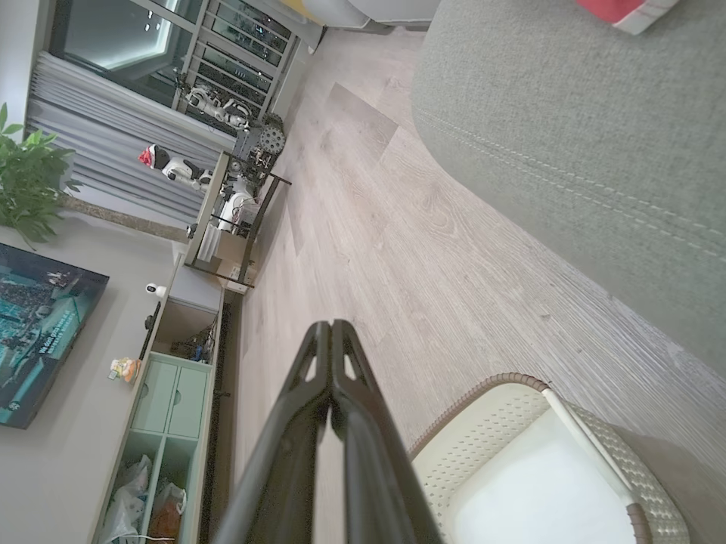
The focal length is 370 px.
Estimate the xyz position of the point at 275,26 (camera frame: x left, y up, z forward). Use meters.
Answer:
(0.765, 2.155, 3.229)

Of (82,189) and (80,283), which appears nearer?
(80,283)

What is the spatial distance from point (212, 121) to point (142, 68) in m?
0.733

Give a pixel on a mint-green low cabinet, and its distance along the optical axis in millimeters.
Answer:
[169, 393], 1700 millimeters

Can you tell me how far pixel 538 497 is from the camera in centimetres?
45.3

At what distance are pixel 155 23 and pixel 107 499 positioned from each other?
3539 mm

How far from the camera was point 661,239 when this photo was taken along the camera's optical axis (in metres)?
0.235

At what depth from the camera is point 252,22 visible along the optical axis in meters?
3.170

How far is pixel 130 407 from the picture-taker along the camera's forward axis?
5.138ft

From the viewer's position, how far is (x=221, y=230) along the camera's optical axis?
7.949ft

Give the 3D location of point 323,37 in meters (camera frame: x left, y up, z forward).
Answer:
(0.319, 1.884, 2.992)

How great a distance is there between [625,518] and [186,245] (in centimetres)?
307.4

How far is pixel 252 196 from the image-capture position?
329.8 centimetres

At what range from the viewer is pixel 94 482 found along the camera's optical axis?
153.1cm

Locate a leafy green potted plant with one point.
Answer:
[16,177]

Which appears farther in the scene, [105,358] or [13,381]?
[105,358]

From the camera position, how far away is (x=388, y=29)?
160.0cm

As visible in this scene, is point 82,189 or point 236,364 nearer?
point 236,364

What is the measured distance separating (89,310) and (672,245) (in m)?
2.616
